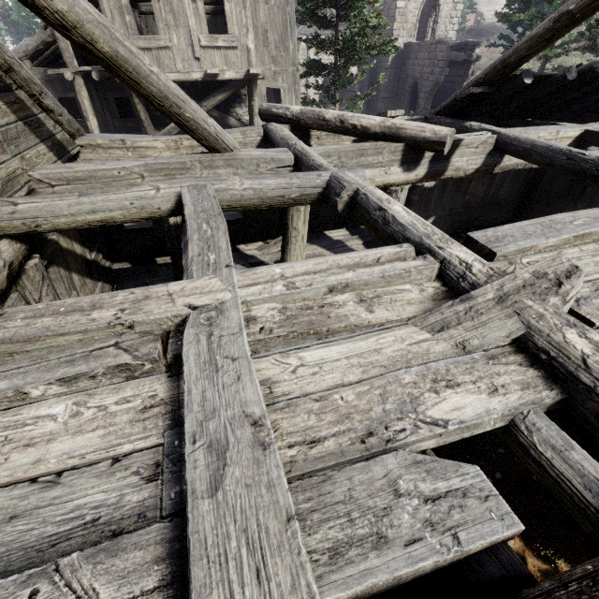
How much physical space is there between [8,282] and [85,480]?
3.40 meters

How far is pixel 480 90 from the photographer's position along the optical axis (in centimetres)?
676

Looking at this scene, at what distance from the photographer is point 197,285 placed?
7.53ft

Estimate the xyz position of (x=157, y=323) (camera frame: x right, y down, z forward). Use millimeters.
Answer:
(-969, 163, 2047)

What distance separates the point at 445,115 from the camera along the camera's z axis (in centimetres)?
812

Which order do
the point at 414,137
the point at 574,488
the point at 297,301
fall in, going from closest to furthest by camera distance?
the point at 574,488
the point at 297,301
the point at 414,137

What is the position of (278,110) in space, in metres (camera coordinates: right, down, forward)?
(-0.52, -4.66, 7.40)

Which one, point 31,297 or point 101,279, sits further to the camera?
point 101,279

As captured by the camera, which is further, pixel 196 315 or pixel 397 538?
pixel 196 315

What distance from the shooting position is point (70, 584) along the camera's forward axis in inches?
41.9

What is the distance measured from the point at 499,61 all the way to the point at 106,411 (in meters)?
9.10

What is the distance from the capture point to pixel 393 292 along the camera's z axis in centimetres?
237

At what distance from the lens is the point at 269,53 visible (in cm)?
1316

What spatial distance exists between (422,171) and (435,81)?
21896mm

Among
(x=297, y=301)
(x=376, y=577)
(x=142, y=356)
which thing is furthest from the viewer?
(x=297, y=301)

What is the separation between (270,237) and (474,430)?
826 cm

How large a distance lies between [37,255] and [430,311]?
5.07m

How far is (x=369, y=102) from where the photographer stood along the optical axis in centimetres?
2922

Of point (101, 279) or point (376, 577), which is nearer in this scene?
point (376, 577)

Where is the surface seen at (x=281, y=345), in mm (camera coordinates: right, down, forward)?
(-122, 311, 2008)

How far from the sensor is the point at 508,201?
11.2m

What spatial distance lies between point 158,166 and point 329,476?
17.0 ft

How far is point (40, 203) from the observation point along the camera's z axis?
3398mm
